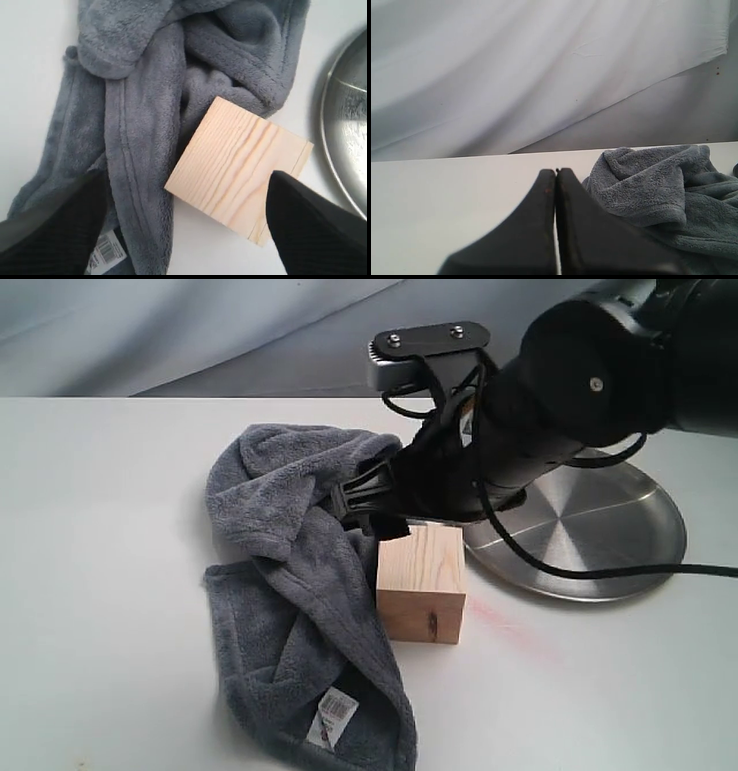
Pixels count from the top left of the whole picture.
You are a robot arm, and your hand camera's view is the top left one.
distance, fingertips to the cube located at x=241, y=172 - 9.3 cm
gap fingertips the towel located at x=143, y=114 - 14.4 cm
